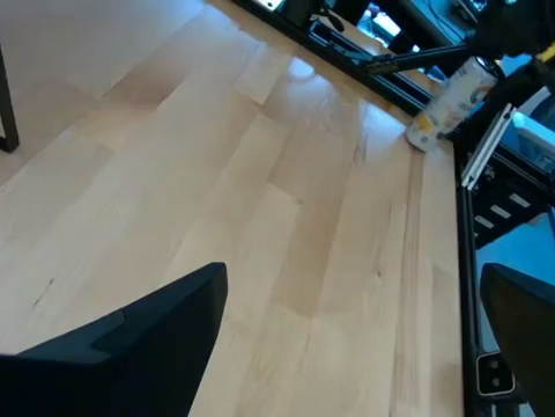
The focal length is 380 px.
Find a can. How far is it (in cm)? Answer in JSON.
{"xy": [472, 80], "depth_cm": 51.7}
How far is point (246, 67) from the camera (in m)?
0.512
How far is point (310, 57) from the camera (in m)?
0.602
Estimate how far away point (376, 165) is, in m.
0.535
